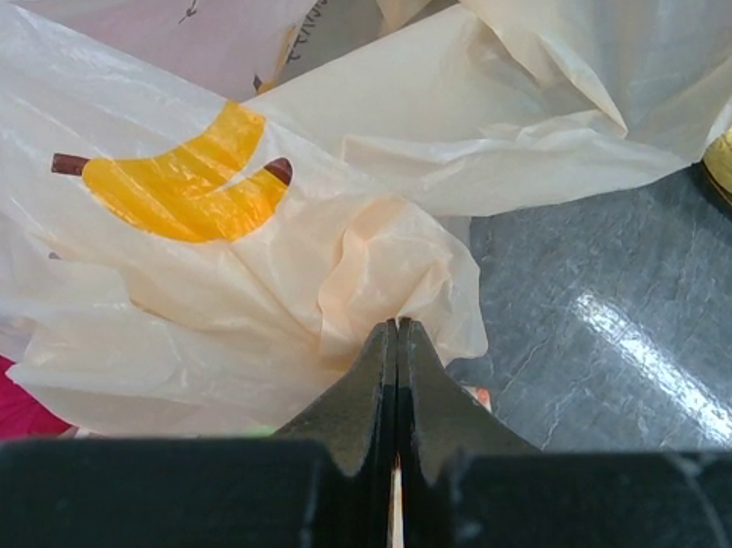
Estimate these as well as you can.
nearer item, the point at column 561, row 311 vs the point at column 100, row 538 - The point at column 100, row 538.
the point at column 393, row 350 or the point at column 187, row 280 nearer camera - The point at column 393, row 350.
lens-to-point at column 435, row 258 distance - 15.3 cm.
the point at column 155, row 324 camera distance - 16.4 cm.
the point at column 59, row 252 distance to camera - 16.3 cm.
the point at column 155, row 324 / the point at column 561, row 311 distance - 26.1 cm.
